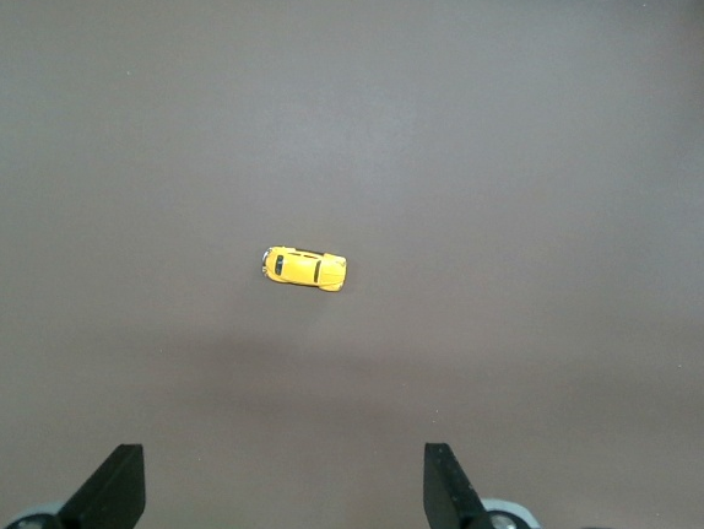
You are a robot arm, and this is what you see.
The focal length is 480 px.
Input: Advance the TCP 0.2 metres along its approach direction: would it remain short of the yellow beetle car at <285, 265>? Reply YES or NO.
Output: YES
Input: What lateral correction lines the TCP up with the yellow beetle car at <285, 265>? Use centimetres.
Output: left: 3
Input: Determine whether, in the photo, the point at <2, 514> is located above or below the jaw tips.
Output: below
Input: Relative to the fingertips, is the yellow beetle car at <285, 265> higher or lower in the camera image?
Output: higher
